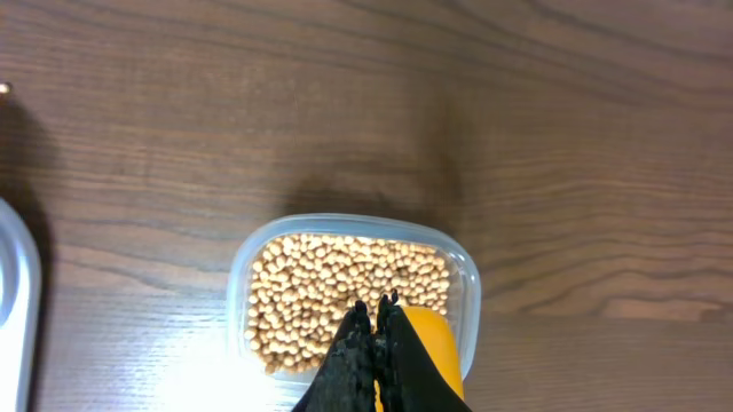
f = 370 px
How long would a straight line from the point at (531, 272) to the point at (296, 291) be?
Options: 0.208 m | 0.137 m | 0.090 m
0.208 m
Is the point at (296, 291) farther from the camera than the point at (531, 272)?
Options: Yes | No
No
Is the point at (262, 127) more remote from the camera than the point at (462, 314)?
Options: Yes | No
Yes
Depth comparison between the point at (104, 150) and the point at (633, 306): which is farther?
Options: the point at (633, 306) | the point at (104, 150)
the point at (633, 306)
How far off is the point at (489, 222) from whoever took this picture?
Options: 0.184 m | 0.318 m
0.318 m
